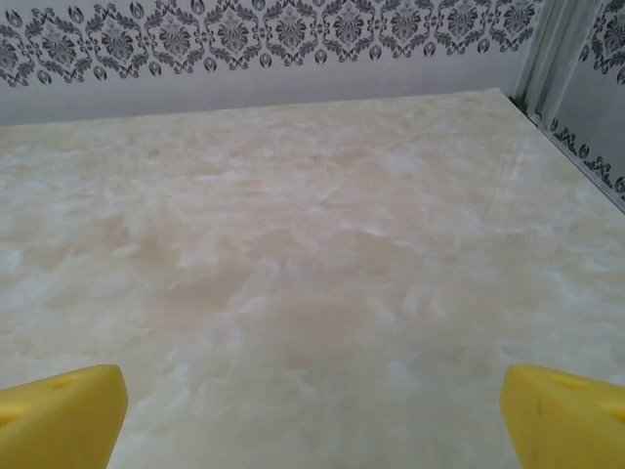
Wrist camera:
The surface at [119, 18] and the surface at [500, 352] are 43.8 cm apart.
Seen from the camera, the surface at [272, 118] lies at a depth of 39.4 cm.
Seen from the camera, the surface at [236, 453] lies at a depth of 16.9 cm.
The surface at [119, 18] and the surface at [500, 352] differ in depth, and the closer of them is the surface at [500, 352].
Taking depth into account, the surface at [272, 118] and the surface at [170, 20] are 14.0 cm apart.
